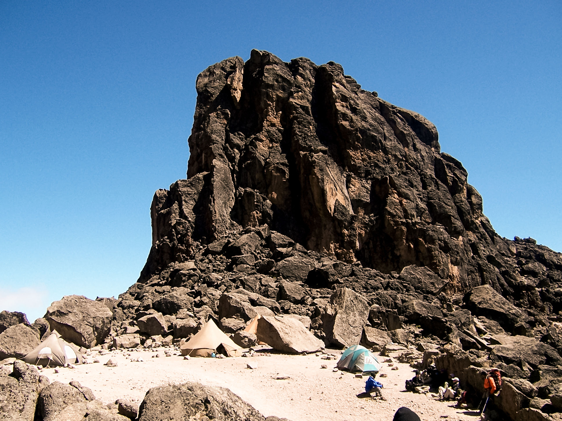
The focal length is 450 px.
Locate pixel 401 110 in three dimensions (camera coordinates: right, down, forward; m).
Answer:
(14.57, -12.08, 54.94)

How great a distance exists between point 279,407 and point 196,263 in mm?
22754

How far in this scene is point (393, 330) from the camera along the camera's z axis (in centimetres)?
2505

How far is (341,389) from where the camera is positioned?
14438 mm

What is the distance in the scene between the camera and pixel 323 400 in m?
13.4

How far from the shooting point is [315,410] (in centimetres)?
1254

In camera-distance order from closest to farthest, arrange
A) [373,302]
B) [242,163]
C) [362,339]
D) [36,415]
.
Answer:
[36,415], [362,339], [373,302], [242,163]

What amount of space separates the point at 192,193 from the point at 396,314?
20747mm

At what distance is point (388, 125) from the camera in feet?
160

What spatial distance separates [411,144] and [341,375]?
124ft

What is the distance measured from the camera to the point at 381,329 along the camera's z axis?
24438 mm

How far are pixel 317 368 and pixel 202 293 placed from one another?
13360mm

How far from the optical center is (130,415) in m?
9.05

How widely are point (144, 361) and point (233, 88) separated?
3112 centimetres

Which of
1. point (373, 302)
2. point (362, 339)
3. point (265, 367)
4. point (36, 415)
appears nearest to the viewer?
point (36, 415)

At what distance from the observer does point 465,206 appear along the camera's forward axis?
162 feet

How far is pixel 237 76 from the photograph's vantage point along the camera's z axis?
149 feet

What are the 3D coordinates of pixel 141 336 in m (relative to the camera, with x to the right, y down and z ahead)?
(-7.52, 6.84, 24.53)

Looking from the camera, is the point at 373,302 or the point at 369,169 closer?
the point at 373,302

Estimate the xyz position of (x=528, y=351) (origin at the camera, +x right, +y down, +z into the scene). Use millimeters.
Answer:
(9032, 5164, 16594)

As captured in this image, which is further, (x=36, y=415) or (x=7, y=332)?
(x=7, y=332)

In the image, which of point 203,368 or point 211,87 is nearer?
point 203,368

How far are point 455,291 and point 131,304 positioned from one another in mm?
26345
